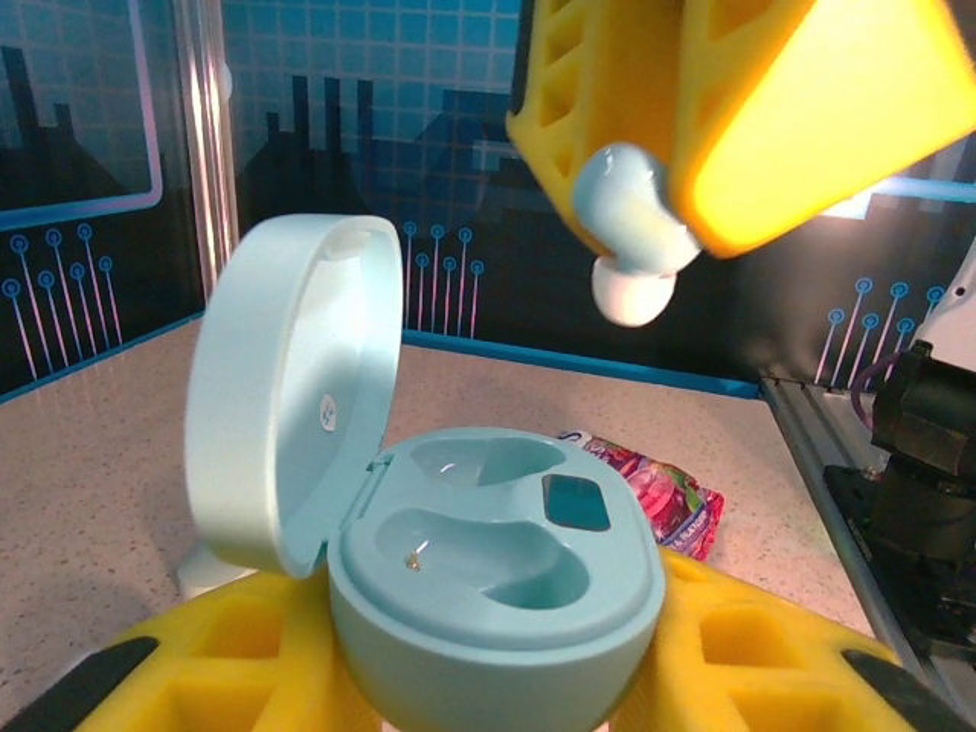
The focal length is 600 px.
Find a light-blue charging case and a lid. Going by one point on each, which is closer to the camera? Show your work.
Light-blue charging case: pixel (496, 572), depth ≈ 7.2 cm
Lid: pixel (293, 311), depth ≈ 5.1 cm
Depths: 5.1 < 7.2
Closer to the camera: lid
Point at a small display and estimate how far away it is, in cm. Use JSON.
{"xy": [574, 499], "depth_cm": 8.0}
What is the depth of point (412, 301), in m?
0.796
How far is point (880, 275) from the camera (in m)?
0.650
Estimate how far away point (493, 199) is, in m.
0.722
